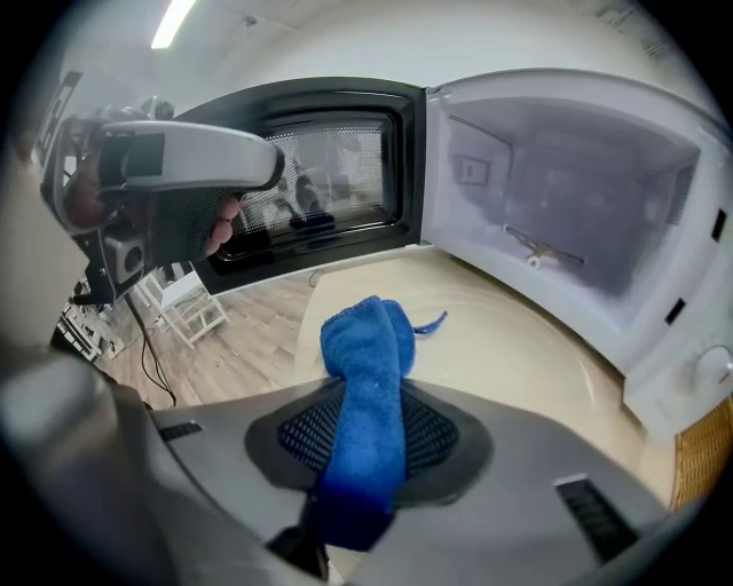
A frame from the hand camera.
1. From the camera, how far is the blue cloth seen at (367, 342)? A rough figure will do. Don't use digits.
Eleven centimetres
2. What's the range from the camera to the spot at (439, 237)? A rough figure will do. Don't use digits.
Twenty-seven centimetres
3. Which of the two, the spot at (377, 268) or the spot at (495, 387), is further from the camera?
The spot at (377, 268)
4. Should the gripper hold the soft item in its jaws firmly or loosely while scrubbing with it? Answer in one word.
Firmly
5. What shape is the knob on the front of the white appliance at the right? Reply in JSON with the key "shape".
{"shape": "round"}
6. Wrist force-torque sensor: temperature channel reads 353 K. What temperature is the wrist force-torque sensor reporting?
The wrist force-torque sensor is reporting 353 K.
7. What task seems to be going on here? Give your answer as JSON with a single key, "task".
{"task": "wiping out a microwave"}
